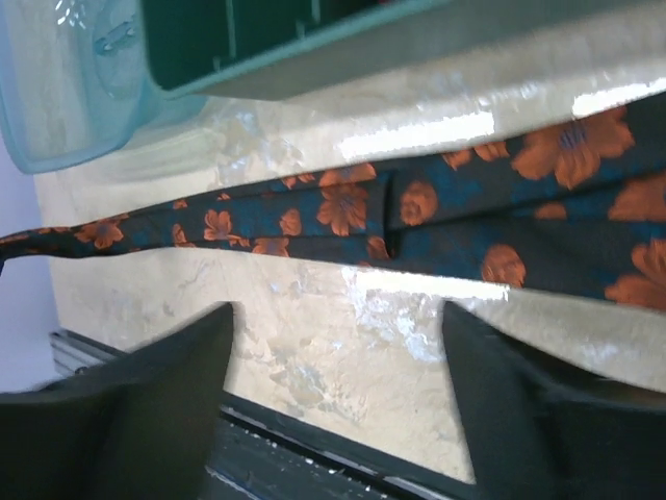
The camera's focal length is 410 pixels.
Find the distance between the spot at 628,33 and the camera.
The camera is 6.3 inches from the spot at 628,33.
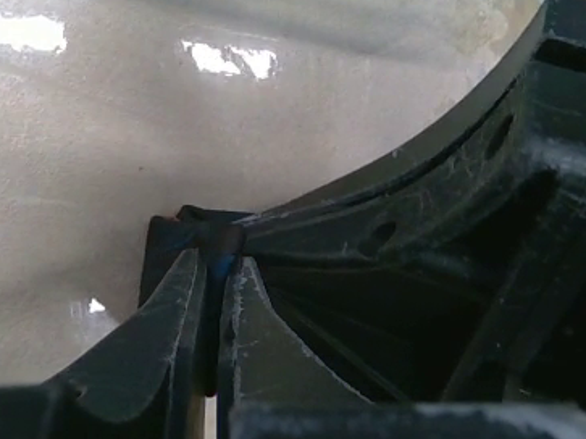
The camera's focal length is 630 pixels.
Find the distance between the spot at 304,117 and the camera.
The camera is 8.1 inches from the spot at 304,117.
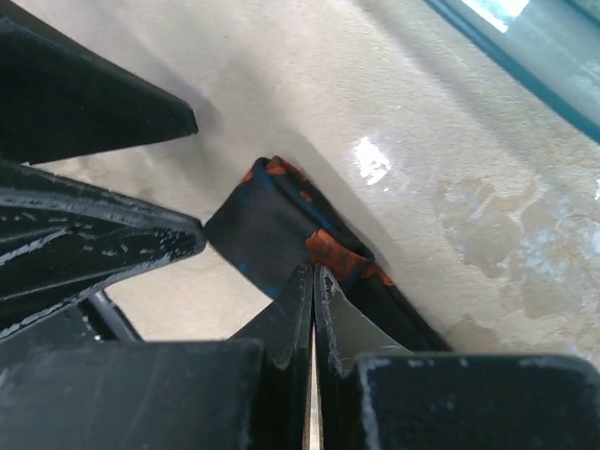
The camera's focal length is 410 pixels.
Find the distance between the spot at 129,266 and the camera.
The camera is 4.8 inches from the spot at 129,266.
